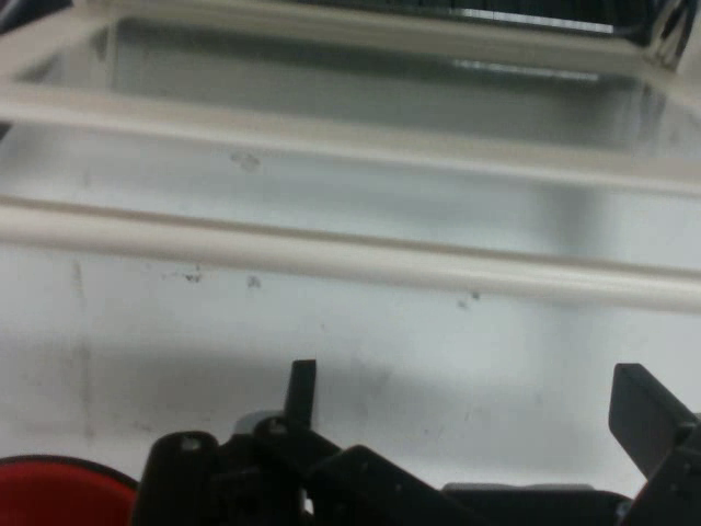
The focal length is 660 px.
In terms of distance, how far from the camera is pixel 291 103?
0.44 metres

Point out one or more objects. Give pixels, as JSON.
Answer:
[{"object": "red bowl", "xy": [55, 492]}]
